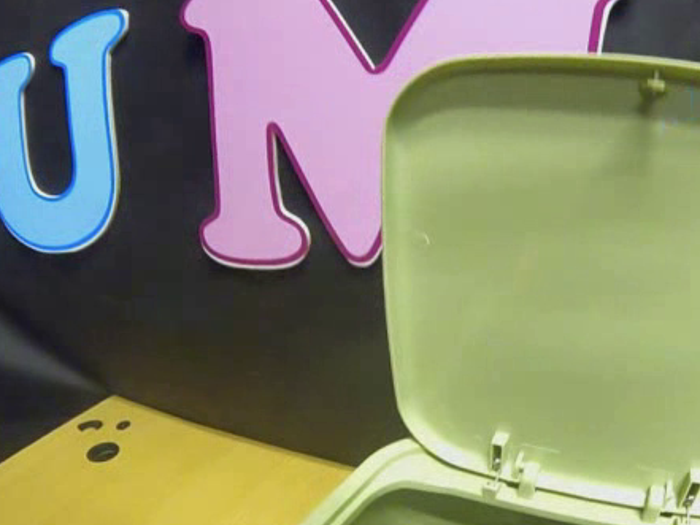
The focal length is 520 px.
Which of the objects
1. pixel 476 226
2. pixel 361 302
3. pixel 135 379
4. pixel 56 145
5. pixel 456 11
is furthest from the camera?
pixel 135 379

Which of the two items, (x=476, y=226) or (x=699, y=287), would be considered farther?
(x=476, y=226)

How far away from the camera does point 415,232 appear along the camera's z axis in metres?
0.199

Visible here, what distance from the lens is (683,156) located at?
13.2 centimetres

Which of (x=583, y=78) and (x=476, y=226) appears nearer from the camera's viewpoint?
(x=583, y=78)

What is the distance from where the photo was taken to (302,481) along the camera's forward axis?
1.924 ft

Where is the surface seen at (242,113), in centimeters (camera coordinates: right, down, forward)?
(-9.1, -13.8, 39.2)

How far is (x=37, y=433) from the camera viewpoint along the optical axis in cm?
79.7

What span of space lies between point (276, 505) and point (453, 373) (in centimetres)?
45.3

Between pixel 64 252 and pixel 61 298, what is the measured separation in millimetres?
113

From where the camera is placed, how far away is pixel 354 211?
0.384m

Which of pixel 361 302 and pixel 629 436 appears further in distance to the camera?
pixel 361 302

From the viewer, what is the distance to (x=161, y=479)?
602 mm

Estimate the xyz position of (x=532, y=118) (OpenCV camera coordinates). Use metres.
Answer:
(0.058, -0.057, 0.158)

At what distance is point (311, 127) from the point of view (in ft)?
1.216

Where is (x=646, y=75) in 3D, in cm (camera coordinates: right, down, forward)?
(8.6, -7.2, 13.0)

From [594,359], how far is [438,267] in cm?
7.3

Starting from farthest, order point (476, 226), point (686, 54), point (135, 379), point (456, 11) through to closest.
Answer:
point (135, 379) → point (456, 11) → point (686, 54) → point (476, 226)

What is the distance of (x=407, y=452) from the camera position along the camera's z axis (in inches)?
8.93

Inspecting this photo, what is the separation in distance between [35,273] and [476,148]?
693 mm

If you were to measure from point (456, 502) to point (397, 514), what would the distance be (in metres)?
0.033

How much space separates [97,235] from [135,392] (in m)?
0.332

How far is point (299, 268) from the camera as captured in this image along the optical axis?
1.427 feet
